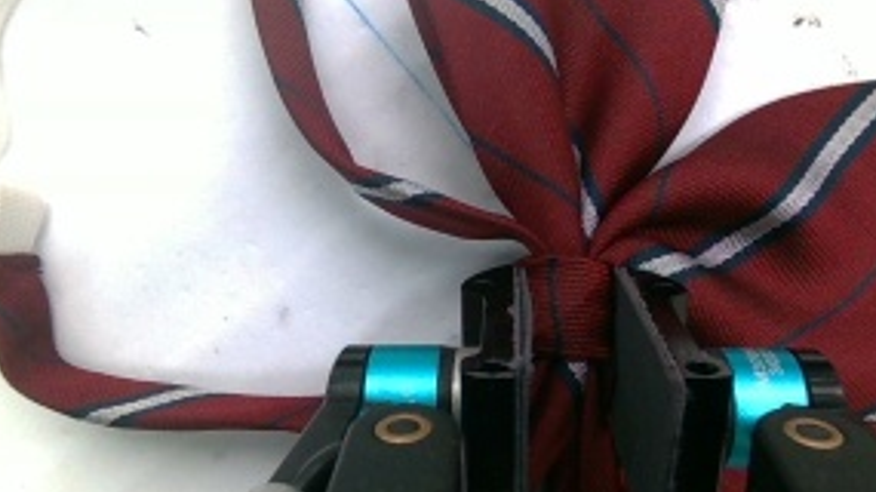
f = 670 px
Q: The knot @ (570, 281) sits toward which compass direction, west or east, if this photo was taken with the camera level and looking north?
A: East
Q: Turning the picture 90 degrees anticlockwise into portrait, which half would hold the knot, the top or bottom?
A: Top
